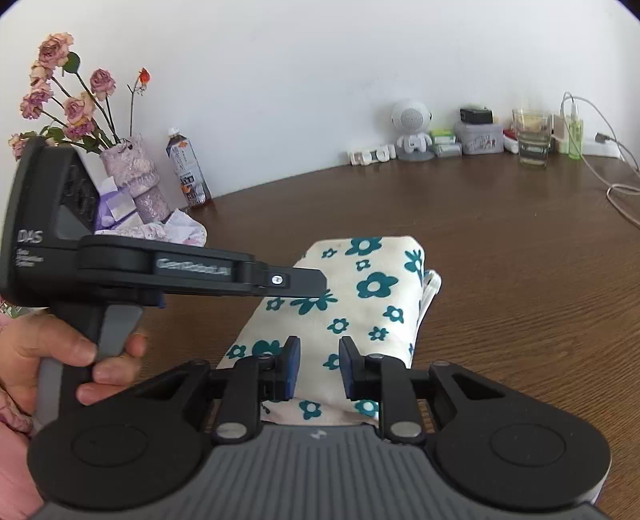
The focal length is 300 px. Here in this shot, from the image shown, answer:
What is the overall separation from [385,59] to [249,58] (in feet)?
1.009

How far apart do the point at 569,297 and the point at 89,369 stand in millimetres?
376

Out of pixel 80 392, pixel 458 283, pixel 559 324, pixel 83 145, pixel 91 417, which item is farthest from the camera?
pixel 83 145

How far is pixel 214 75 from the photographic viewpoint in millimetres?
564

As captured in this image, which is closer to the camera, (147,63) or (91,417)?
(91,417)

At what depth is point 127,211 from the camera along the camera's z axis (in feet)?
1.918

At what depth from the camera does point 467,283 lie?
27.1 centimetres

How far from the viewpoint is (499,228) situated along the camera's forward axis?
32.8 centimetres

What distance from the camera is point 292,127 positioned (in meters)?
0.640

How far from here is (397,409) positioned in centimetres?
6.4

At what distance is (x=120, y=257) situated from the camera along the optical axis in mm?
94

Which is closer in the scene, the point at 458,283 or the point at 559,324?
the point at 559,324

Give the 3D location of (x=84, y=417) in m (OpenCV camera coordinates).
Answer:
(-0.055, 0.035, 0.047)

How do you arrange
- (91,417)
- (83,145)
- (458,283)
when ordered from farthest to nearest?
(83,145) > (458,283) > (91,417)

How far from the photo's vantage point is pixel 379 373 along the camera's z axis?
0.093m

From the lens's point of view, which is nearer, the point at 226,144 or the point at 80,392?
the point at 80,392

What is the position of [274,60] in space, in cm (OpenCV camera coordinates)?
(-10.1, -47.3, 54.7)

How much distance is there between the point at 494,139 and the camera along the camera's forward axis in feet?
1.772

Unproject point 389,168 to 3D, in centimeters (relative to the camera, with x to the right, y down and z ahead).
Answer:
(14.7, -21.3, 58.7)

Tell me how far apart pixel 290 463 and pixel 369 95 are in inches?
27.59

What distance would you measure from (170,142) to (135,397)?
714mm

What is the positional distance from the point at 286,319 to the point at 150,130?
72.1 cm

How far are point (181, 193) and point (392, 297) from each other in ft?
2.300
